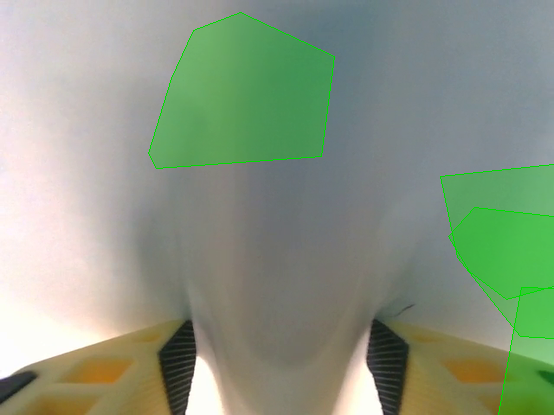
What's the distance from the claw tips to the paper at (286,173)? 0.046 m.
